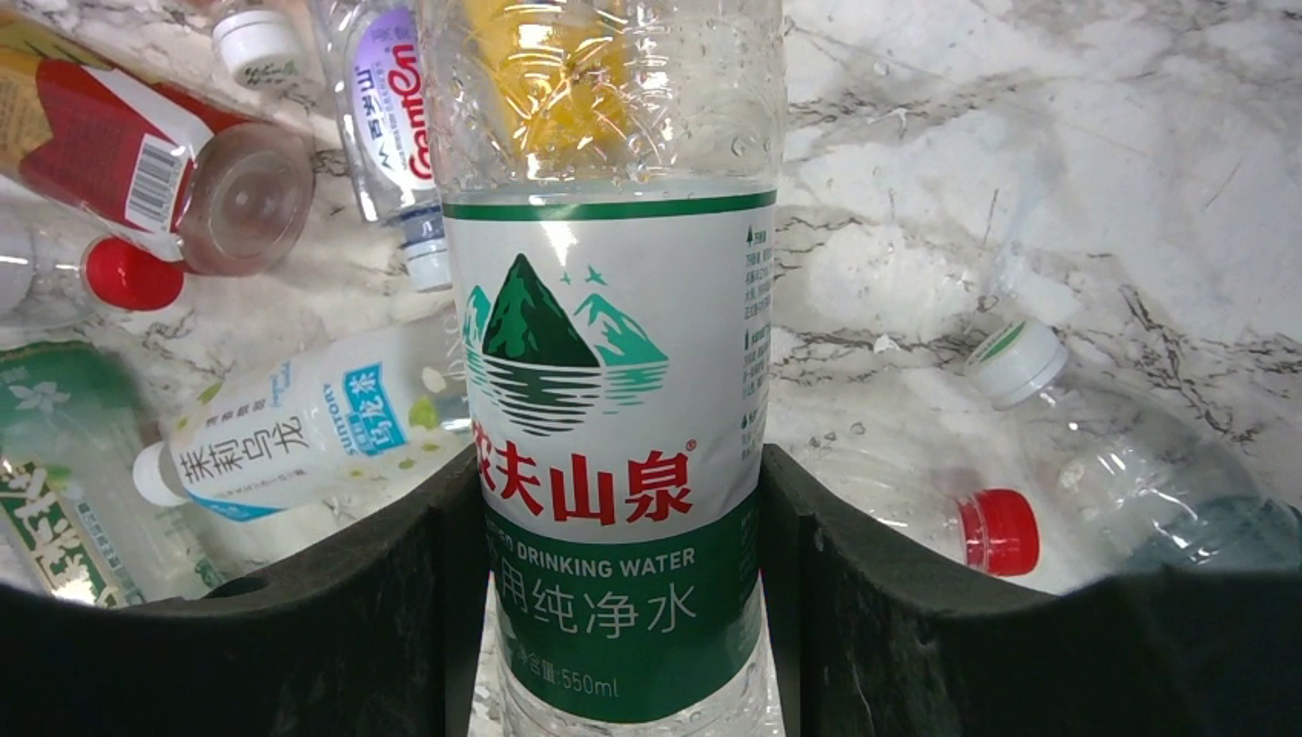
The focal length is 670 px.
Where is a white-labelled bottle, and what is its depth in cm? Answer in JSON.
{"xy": [350, 413], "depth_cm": 24.7}
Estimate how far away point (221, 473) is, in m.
0.261
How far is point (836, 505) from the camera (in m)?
0.104
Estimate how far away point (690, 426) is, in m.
0.101
